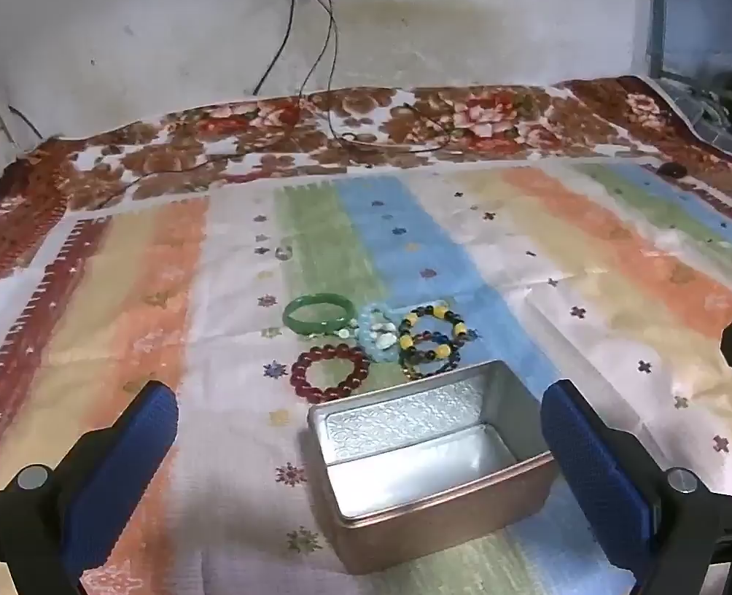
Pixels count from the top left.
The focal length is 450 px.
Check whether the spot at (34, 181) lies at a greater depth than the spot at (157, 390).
yes
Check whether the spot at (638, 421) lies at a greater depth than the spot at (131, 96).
no
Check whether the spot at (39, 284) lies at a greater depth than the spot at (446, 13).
no
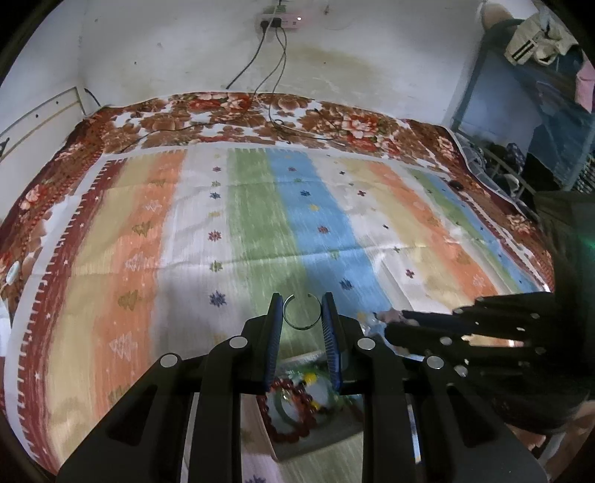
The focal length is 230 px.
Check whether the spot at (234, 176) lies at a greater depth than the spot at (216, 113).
no
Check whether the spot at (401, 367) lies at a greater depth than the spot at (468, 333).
no
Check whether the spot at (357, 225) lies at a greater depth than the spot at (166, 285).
yes
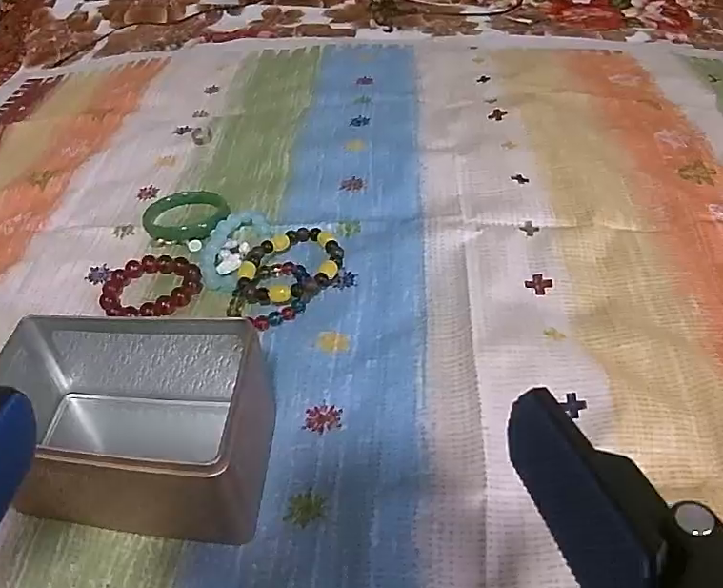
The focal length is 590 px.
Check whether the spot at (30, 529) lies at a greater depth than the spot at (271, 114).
no
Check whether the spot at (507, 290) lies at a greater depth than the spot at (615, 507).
yes
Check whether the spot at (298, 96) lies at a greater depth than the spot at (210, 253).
yes
